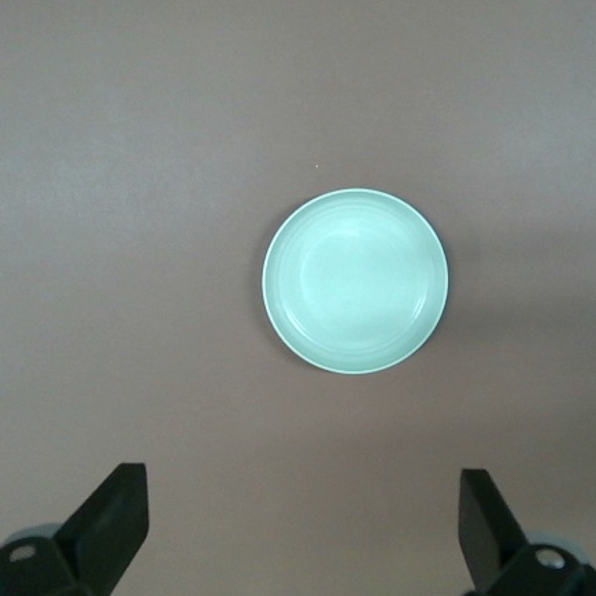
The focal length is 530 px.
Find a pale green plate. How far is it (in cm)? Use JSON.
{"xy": [355, 274], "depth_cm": 53.3}
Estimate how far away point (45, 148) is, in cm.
51.3
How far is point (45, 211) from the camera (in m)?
0.522
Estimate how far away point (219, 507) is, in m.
0.568
